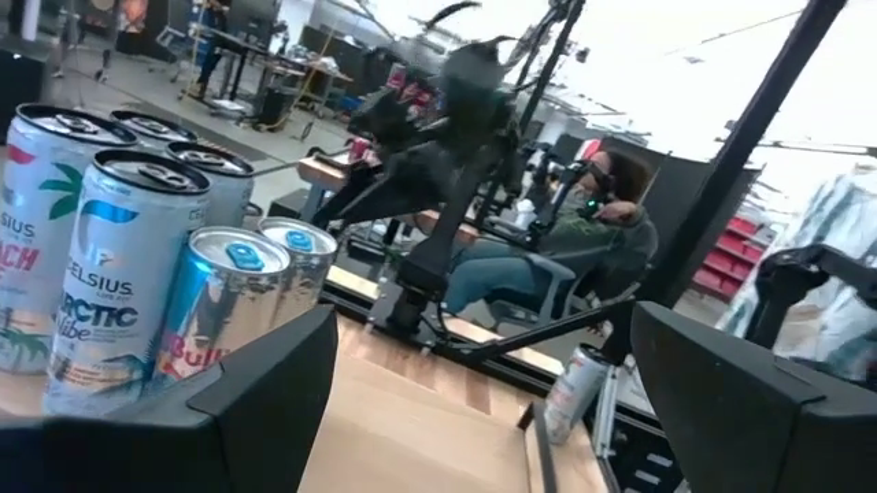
- From the gripper, is the labelled can near (144, 191) toward the left or right edge of the image?
- left
- Does the blue-print can near (236, 262) fall outside a 40 centimeters radius around the gripper's fingertips? Yes or no?
- no
- Is it true that advancing the gripper 4.8 centimeters would make its fingertips overshoot the labelled can near (144, 191)? Yes or no?
- no
